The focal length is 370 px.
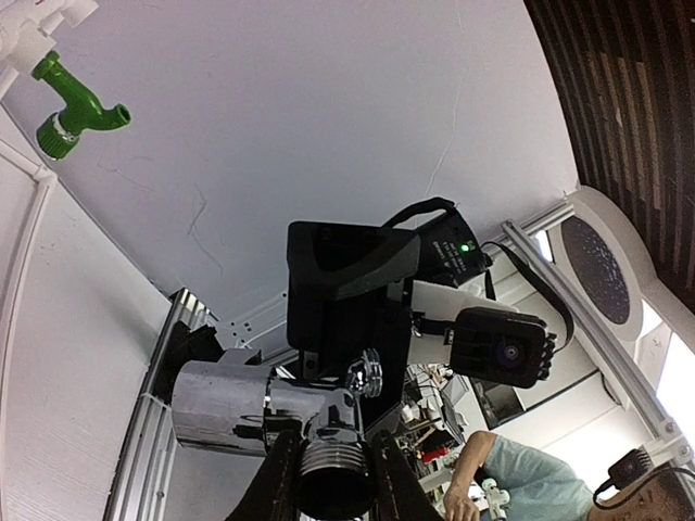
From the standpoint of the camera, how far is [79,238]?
1.995ft

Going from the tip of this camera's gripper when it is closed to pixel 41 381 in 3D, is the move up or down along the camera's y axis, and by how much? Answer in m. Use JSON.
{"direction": "down", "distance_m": 0.136}

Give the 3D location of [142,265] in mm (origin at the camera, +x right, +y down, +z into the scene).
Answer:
(-445, 26, 766)

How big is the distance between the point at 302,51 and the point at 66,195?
54.5cm

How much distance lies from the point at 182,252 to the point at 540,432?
225.66 inches

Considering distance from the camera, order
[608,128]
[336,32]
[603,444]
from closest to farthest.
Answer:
[336,32], [608,128], [603,444]

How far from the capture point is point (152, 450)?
0.52m

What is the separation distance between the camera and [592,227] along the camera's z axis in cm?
291.0

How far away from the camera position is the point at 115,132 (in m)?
0.61

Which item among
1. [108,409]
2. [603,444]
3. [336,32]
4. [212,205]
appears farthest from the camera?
[603,444]

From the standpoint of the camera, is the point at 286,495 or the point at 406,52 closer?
the point at 286,495

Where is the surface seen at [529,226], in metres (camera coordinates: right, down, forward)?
(0.461, -0.067, 0.811)

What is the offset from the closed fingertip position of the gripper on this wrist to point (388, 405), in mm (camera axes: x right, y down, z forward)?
(26, 27, 87)

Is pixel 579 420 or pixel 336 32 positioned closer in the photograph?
pixel 336 32

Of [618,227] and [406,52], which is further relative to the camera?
[618,227]

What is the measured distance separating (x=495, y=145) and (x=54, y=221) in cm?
89.2

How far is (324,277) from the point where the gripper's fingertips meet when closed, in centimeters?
5.7

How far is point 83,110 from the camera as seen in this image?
236 millimetres

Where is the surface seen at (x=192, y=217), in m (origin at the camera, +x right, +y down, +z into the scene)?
(-0.300, -0.075, 0.723)

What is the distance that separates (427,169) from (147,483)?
0.77 meters

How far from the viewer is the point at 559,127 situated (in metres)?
0.69

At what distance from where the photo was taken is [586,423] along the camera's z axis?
4.24 m

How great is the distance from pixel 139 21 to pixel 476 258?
66.7 cm

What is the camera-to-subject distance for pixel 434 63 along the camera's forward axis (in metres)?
0.60

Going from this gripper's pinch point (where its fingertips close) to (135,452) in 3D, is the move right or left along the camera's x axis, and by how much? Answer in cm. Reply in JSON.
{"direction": "left", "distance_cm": 33.2}

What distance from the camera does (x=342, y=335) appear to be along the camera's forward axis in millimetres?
199

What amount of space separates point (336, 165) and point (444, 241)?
18.71 inches
